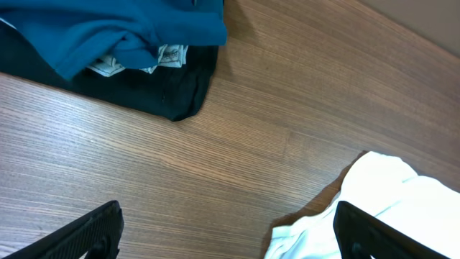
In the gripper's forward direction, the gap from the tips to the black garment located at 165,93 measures 189 millimetres.
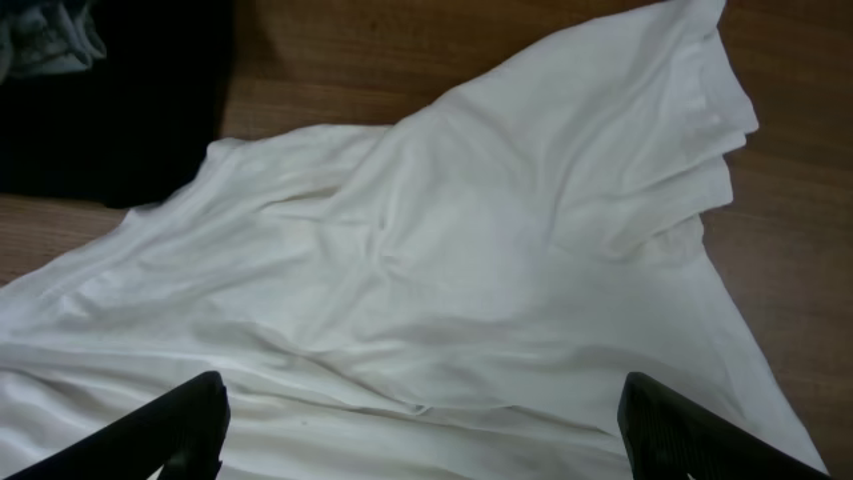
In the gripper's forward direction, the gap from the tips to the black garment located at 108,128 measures 132 millimetres.
